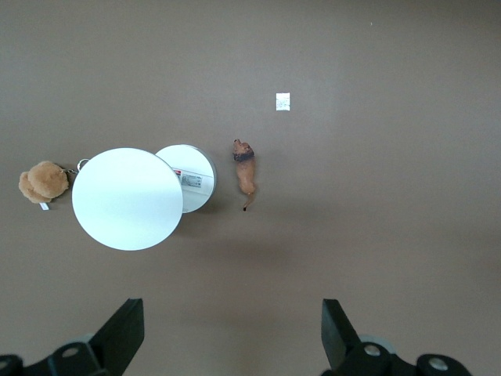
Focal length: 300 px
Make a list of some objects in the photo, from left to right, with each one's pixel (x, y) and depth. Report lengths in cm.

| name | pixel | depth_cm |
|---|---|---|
| brown plush keychain | [45, 181] | 52.1 |
| white round disc | [128, 199] | 33.3 |
| brown animal figurine | [244, 156] | 47.3 |
| small white sticker | [282, 99] | 52.8 |

